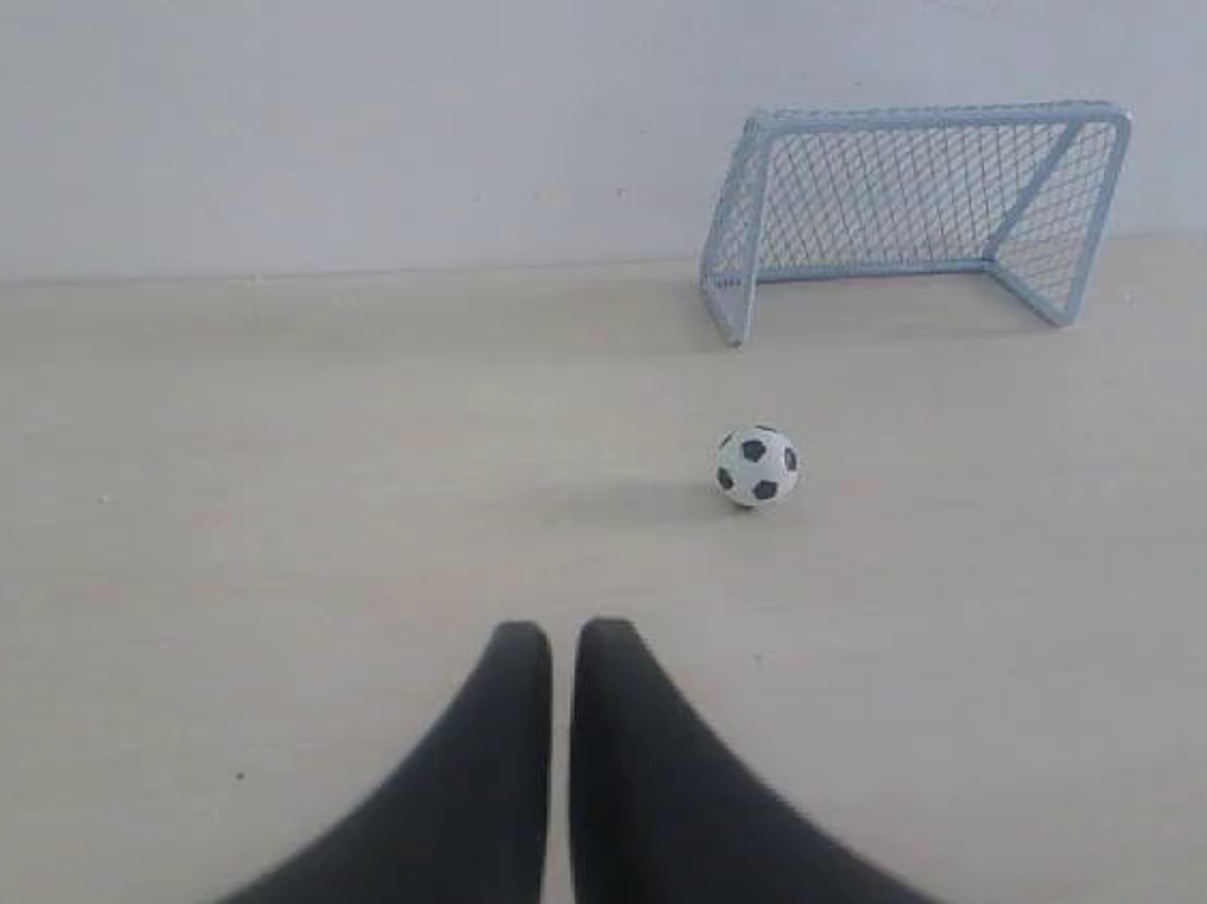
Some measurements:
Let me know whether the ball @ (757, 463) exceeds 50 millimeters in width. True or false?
false
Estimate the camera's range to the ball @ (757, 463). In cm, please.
44.0 centimeters
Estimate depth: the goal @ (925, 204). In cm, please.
67.8 centimeters
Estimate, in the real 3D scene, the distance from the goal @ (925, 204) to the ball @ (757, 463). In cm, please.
32.7 centimeters
